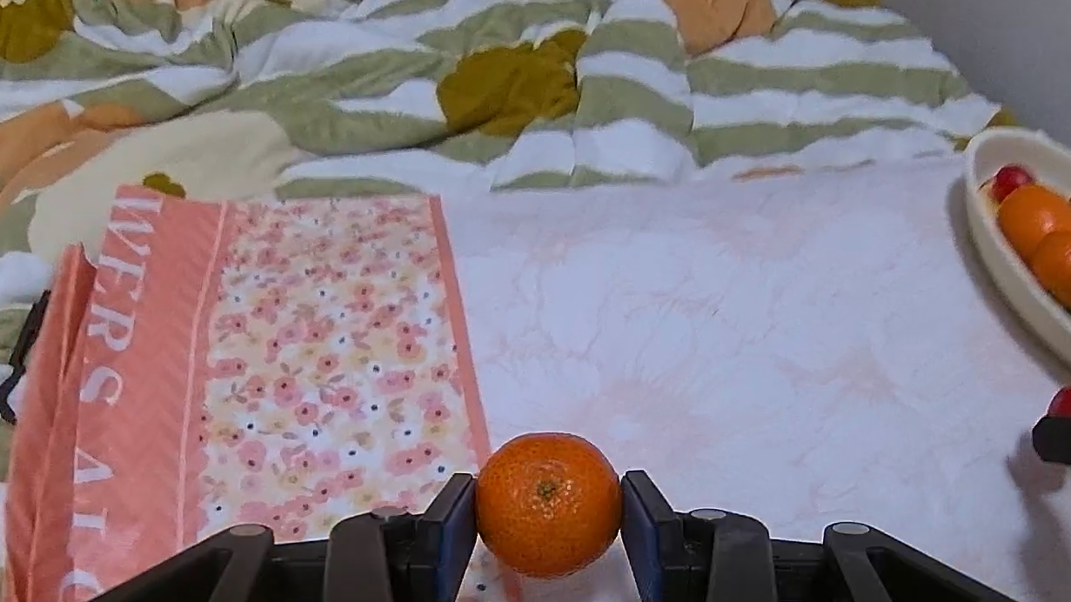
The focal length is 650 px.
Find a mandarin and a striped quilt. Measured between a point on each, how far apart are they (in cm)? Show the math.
Mandarin: at (547, 495), depth ~ 13.8 cm
Striped quilt: at (354, 51), depth ~ 66.7 cm
Gap in the image plane ~ 42.9 cm
Depth gap = 66.7 - 13.8 = 52.9 cm
Total distance = sqrt(gap in the image plane**2 + depth gap**2) = sqrt(42.9**2 + 52.9**2) = 68.1 cm
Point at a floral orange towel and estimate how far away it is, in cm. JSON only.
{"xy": [243, 361], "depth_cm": 24.1}
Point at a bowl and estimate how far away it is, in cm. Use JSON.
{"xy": [1054, 165], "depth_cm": 33.4}
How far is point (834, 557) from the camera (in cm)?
9.1
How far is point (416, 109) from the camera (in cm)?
61.8
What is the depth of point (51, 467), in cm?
19.0
